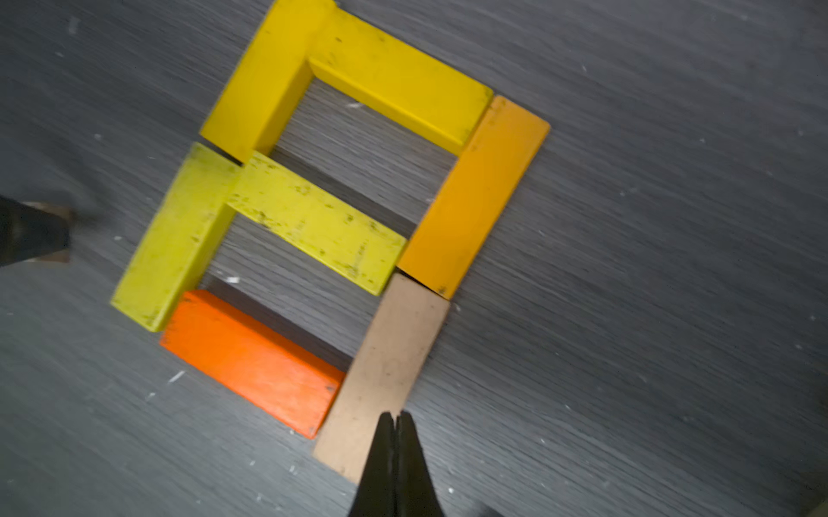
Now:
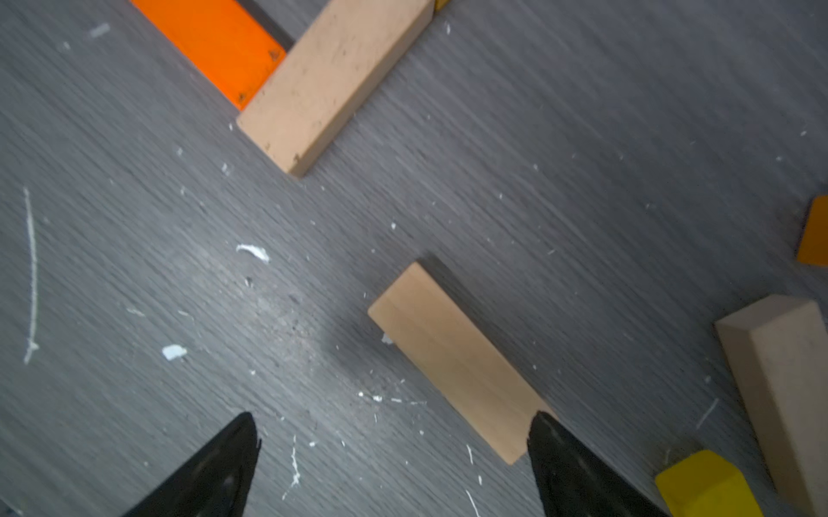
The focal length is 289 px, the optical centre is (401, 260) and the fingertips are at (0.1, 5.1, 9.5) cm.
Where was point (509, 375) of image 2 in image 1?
out of view
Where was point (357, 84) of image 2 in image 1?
[404, 396]
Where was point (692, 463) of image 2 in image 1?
out of view
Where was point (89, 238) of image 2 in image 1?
out of view
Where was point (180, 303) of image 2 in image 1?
out of view
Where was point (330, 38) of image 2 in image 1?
[373, 365]
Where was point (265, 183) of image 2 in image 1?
[331, 481]
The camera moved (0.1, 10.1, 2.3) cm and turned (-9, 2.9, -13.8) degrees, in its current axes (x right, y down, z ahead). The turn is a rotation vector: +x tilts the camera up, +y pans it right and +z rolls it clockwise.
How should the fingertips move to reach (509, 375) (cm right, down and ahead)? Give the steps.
Match in image 1: out of view, so can't triangulate
Depth ≈ 12.1 cm
Right of the camera ≈ 4.5 cm
Down from the camera ≈ 4.5 cm
From the fingertips = (right, down, depth) - fingertips = (4.5, 4.5, 12.1) - (0.1, 5.1, 9.5) = (4.4, -0.6, 2.6) cm
Is that point where the fingertips would close? no
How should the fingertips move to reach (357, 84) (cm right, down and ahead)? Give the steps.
Match in image 1: (404, 396)
Lens distortion: small, but non-square pixels can throw off triangulation
Depth ≈ 11.5 cm
Right of the camera ≈ -1.7 cm
Down from the camera ≈ -6.6 cm
From the fingertips = (right, down, depth) - fingertips = (-1.7, -6.6, 11.5) - (0.1, 5.1, 9.5) = (-1.8, -11.7, 2.0) cm
Is that point where the fingertips would close? no
